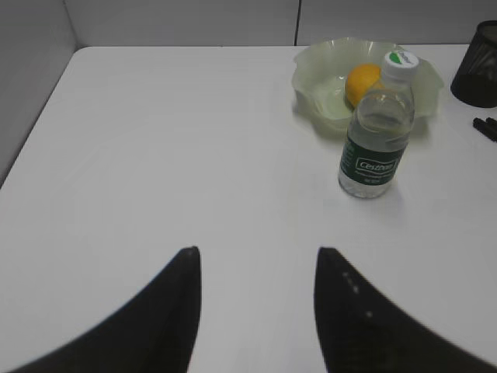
**pos of the bottle relative to cam, x right, y down, z forward, in centimetres**
(13.3, -5.0, 38.0)

